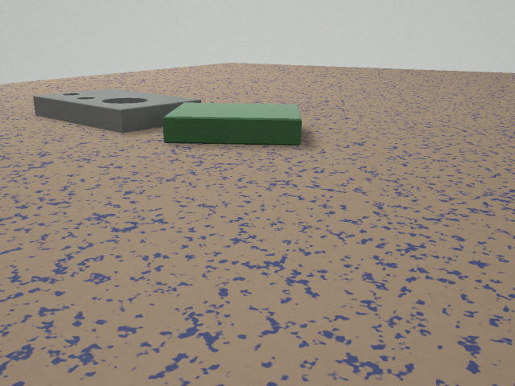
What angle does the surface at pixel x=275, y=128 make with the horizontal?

90°

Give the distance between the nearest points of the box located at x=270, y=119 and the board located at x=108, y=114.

5 mm

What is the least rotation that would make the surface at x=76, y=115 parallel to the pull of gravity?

0°

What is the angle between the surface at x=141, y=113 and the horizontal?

90°

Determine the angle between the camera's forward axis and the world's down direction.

73°

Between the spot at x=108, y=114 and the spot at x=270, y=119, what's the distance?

96 mm

